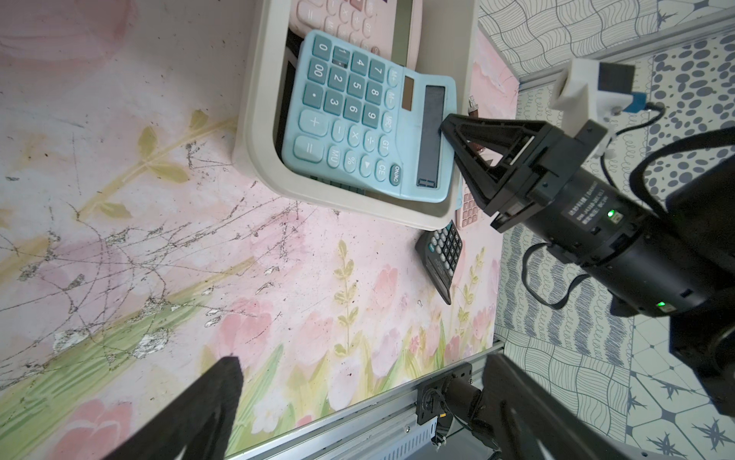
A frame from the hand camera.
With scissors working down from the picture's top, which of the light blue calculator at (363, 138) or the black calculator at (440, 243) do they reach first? the light blue calculator
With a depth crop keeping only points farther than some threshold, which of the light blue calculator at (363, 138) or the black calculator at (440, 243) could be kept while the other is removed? the black calculator
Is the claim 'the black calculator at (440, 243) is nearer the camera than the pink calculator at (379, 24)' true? no
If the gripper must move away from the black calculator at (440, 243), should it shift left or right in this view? left
